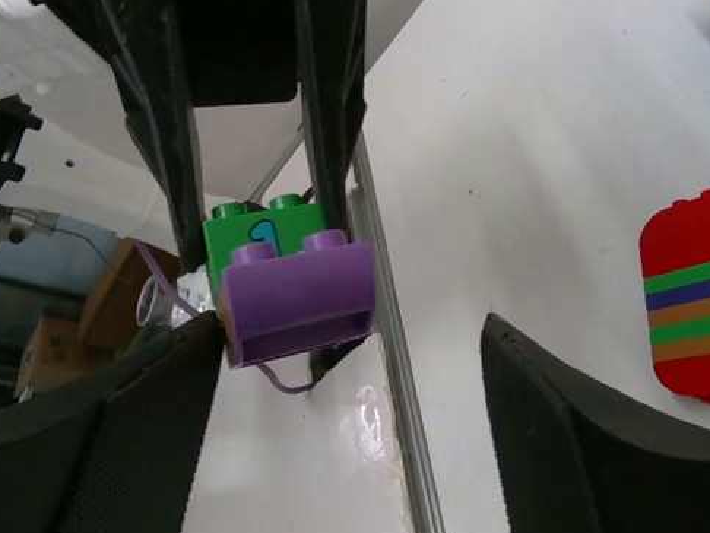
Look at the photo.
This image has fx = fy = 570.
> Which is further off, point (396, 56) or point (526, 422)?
Looks like point (396, 56).
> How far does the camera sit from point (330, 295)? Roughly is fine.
It's 12 cm away.
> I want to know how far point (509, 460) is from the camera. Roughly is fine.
Approximately 11 cm.
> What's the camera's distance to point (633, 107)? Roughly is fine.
Approximately 39 cm.
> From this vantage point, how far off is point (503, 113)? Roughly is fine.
Its depth is about 51 cm.
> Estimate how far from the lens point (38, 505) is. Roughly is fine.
Its depth is about 7 cm.
